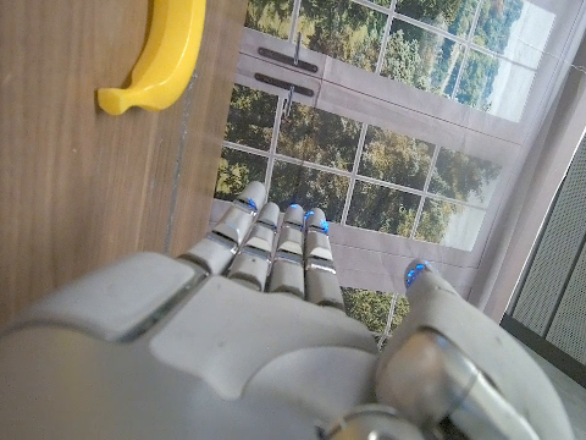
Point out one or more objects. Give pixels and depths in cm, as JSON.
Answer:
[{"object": "banana", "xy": [164, 55], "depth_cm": 22.9}]

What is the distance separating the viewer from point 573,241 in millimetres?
1078

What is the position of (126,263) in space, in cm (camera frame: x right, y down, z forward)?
(-4.0, 1.0, 7.4)

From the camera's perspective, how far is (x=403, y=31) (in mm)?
580

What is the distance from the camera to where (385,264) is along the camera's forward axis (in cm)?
69.6

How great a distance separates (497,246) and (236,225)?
82.5 cm

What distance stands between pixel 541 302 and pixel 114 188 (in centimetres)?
168.2

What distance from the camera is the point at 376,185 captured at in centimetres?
65.0

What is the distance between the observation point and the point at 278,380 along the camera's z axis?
0.060m

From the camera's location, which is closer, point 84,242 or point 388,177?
point 84,242

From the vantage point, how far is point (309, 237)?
143 mm

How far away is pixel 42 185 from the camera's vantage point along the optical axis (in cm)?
16.8

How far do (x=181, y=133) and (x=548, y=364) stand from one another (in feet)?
5.328

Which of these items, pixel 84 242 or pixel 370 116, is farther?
pixel 370 116

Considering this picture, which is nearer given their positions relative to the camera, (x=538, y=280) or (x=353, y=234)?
(x=353, y=234)

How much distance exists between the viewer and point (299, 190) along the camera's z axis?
2.113 ft

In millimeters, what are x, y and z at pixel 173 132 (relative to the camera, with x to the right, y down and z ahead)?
(-130, -90, 335)

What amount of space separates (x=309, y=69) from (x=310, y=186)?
0.751 feet
